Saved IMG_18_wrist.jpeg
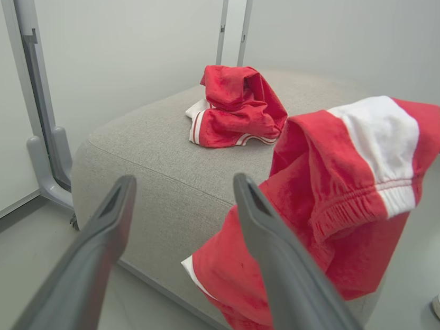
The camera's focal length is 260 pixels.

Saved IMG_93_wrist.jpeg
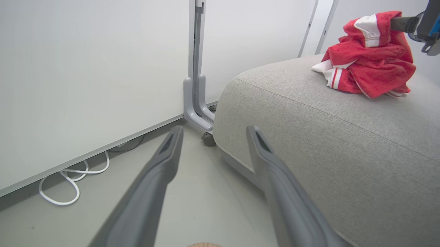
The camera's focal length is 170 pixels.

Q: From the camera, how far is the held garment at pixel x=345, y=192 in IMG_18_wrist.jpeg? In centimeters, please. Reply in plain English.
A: 14.7 centimetres, roughly.
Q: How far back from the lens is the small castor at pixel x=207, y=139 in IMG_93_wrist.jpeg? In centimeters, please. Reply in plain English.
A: The depth is 68.8 centimetres.
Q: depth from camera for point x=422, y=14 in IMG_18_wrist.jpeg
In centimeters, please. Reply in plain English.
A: Around 99.7 centimetres.
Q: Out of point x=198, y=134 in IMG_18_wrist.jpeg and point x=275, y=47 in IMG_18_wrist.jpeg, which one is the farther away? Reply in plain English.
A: Point x=275, y=47 in IMG_18_wrist.jpeg is more distant.
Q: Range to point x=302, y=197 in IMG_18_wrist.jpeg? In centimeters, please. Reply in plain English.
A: Somewhere near 18.3 centimetres.
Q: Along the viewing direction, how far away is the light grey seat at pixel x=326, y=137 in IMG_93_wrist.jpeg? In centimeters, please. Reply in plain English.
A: Close to 30.7 centimetres.
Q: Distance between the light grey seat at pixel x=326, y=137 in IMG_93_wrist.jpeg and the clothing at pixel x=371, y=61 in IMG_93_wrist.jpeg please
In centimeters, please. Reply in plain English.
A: roughly 18.4 centimetres
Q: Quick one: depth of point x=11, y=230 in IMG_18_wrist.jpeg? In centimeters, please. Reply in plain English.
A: I'd say 66.1 centimetres.
